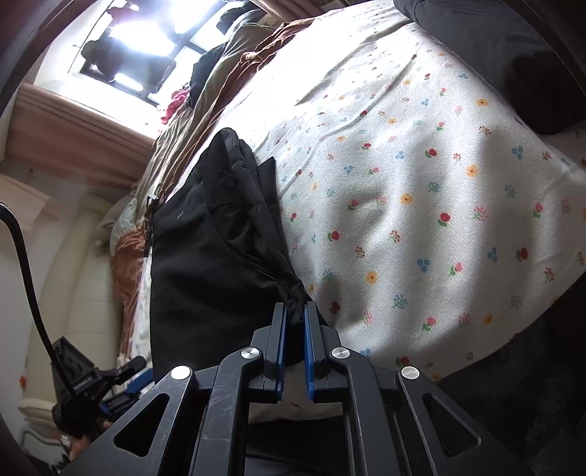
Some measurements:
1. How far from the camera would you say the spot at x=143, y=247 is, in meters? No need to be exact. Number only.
0.92
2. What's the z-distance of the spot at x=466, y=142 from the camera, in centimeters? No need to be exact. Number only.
8
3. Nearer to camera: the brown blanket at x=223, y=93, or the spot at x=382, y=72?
spot at x=382, y=72
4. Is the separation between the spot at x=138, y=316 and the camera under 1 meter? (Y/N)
Y
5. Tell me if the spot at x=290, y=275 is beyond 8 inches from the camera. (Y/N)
N
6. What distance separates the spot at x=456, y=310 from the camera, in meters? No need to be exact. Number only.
0.08
